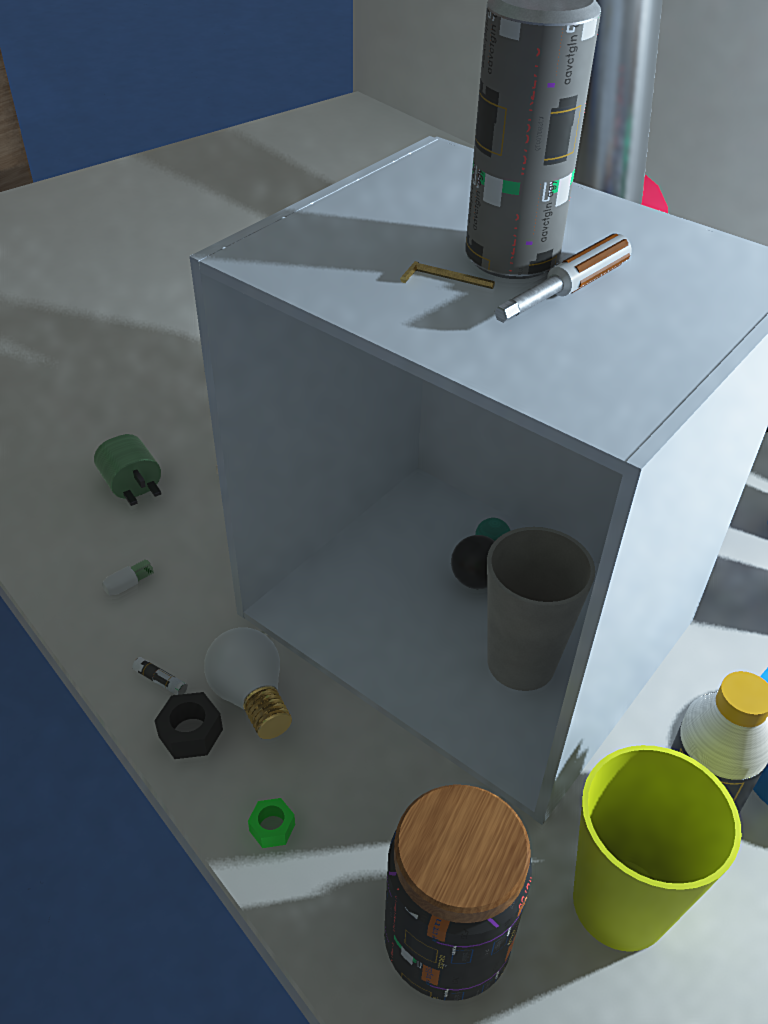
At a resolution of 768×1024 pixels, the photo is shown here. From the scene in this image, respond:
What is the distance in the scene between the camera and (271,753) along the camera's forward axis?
64.5 centimetres

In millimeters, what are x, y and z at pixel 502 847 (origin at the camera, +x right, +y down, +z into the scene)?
(60, 170, 477)

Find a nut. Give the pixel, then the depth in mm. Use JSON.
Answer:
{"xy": [268, 811], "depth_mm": 606}

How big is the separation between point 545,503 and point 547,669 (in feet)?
0.534

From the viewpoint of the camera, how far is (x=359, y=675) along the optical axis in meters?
0.685

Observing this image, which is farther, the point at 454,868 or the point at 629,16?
the point at 629,16

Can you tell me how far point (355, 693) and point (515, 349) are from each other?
0.315 m

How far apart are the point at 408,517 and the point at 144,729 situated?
28.2cm

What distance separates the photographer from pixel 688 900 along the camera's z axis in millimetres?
488

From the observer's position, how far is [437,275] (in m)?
0.513

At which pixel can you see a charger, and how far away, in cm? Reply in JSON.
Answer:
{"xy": [128, 467], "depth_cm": 80.3}

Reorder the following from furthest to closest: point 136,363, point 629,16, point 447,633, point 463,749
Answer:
1. point 136,363
2. point 629,16
3. point 447,633
4. point 463,749

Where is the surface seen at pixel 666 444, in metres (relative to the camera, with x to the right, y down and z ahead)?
(0.124, -0.030, 0.414)

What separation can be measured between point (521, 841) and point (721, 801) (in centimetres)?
11.8

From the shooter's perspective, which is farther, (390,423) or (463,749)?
(390,423)

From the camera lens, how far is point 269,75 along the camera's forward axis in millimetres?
3506

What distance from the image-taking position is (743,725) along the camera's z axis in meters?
0.537

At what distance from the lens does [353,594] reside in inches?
29.19

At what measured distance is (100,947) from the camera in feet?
3.979
